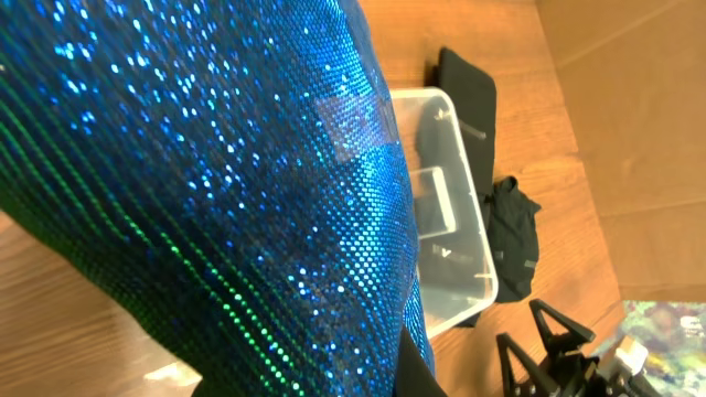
depth reading for the spot at x=666, y=81	27.3 inches
depth to the spot at x=591, y=119	32.0 inches
sensor-to-spot at x=95, y=363 distance	13.3 inches
nearest to cam (the spot at x=480, y=160|the spot at x=619, y=128)	the spot at x=480, y=160
the spot at x=503, y=302 observed depth	25.0 inches
the spot at x=591, y=119 to the spot at x=404, y=67 straight line	19.9 inches
